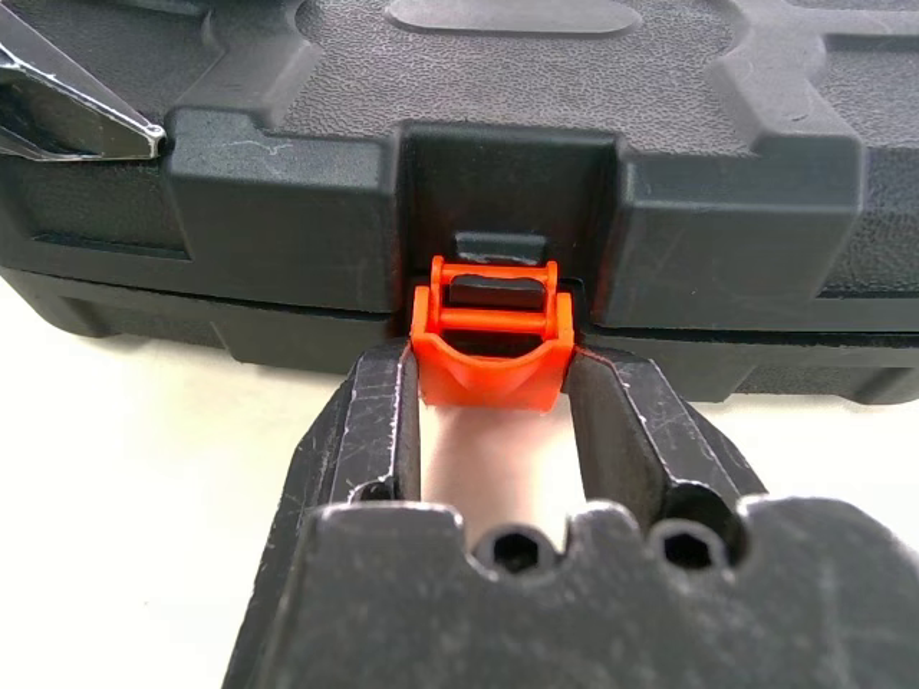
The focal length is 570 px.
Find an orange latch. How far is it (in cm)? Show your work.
Position in the image: (524, 381)
Opposite edges: (411, 329), (573, 337)
Size in pixels = sqrt((573 - 411)^2 + (337 - 329)^2) = 162 px
Real size ≈ 2.8 cm
Depth = focal length * real size / size in pixels = 570 * 2.8 / 162 = 9.9 cm
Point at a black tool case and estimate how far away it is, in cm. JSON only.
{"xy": [710, 157], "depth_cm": 9.0}
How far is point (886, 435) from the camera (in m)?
0.129
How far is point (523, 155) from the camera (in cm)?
9.5
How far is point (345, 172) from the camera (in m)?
0.091
